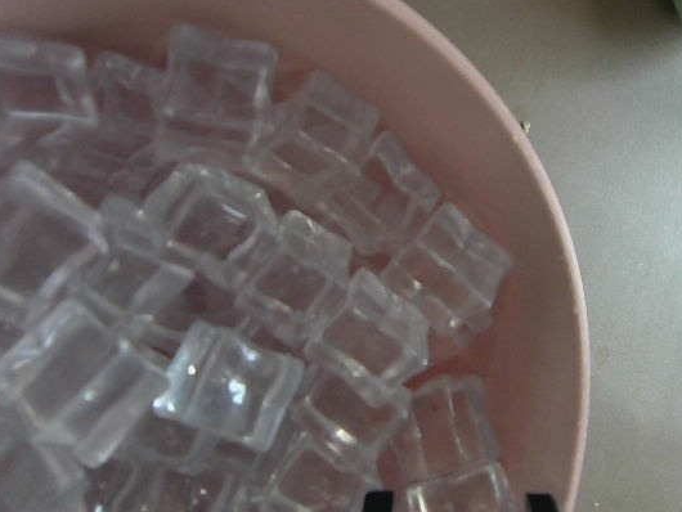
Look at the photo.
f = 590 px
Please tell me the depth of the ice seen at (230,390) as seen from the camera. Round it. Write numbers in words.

six inches

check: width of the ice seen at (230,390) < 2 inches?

yes

